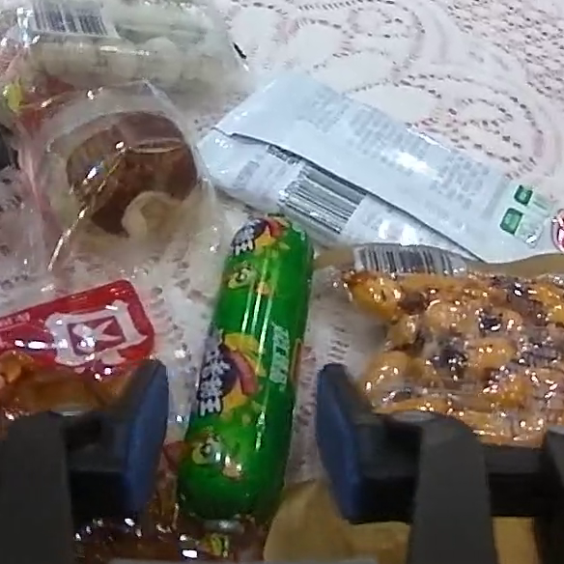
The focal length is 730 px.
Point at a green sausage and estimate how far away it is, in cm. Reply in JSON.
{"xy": [250, 352], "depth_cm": 15.9}
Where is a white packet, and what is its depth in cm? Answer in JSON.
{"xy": [400, 178], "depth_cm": 21.8}
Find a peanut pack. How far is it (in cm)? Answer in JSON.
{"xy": [477, 342], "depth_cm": 16.5}
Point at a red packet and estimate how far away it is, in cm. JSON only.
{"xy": [52, 342], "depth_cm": 17.5}
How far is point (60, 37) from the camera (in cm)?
20.7
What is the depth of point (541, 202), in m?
0.221
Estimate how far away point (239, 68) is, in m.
0.249
